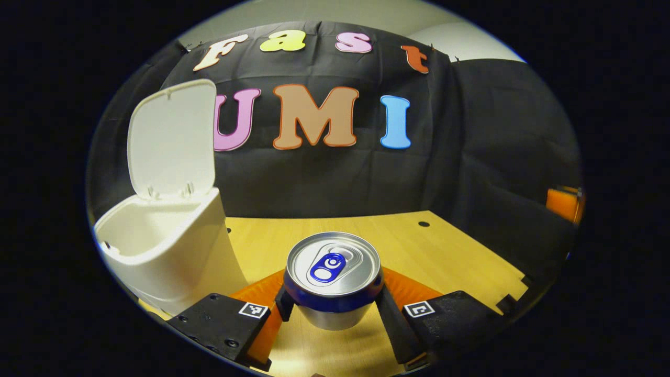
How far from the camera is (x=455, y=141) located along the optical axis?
2.147ft

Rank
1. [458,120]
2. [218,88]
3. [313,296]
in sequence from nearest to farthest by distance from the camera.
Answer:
[313,296], [218,88], [458,120]

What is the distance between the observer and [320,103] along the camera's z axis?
1.773 ft

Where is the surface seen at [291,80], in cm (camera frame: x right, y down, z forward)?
(-16.3, -47.7, 48.9)

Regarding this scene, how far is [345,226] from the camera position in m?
0.62

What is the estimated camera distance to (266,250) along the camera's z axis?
0.44m

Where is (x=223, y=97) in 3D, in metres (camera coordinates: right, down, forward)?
(-0.445, -0.429, 0.453)

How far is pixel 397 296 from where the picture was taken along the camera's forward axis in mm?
81

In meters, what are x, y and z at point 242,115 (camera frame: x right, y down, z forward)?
(-0.346, -0.321, 0.500)

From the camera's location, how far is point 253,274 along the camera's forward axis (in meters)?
0.33

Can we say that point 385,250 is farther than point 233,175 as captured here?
No

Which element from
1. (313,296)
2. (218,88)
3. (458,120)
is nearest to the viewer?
(313,296)

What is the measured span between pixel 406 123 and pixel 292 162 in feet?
1.71

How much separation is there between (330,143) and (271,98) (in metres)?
0.31

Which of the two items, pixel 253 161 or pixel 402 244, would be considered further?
pixel 253 161

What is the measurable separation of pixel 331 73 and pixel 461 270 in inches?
35.15

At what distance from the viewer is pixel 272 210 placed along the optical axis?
0.68 m

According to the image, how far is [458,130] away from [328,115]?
0.68 meters

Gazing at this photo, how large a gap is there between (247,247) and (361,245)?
0.47 m

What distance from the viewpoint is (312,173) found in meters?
0.65

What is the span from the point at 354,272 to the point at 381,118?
67.7 cm

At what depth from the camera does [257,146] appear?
0.56 metres

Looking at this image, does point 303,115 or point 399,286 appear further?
point 303,115
